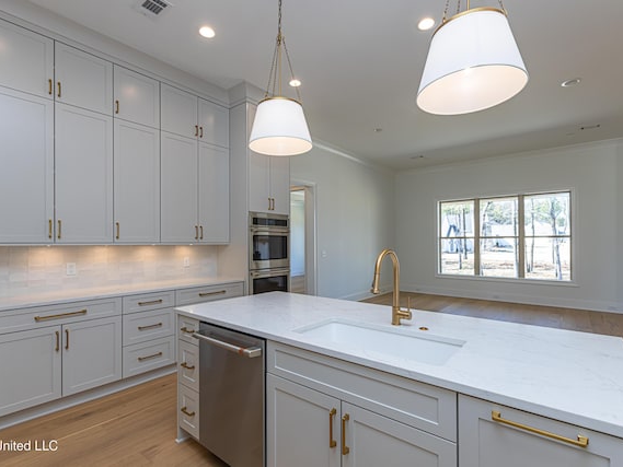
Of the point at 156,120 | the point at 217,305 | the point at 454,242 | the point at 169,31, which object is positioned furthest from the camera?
the point at 454,242

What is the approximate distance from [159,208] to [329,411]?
272 centimetres

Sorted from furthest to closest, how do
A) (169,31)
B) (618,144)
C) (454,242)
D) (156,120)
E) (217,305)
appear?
(454,242) → (618,144) → (156,120) → (169,31) → (217,305)

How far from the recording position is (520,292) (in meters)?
6.55

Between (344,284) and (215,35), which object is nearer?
(215,35)

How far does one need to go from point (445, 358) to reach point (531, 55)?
3078mm

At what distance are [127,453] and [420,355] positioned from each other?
6.17 ft

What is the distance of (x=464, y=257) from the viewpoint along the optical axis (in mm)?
7286

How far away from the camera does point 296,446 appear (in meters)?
1.45

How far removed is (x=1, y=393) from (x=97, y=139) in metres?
2.01

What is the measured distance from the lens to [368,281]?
708cm

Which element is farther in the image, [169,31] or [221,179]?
[221,179]

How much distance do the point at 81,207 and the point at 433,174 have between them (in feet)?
22.5

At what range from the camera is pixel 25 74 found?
2.48 meters

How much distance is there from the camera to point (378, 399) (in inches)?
46.8

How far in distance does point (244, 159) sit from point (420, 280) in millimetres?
5585

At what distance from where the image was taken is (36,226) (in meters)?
2.52

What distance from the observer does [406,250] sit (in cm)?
799

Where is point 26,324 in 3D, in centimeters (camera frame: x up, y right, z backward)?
(-64, -201, -235)

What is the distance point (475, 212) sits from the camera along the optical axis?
713 cm

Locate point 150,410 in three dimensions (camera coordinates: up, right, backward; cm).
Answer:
(-137, -124, -256)

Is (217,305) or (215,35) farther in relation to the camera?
(215,35)

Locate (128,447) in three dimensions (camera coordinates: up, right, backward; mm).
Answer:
(-1351, -1151, -2092)
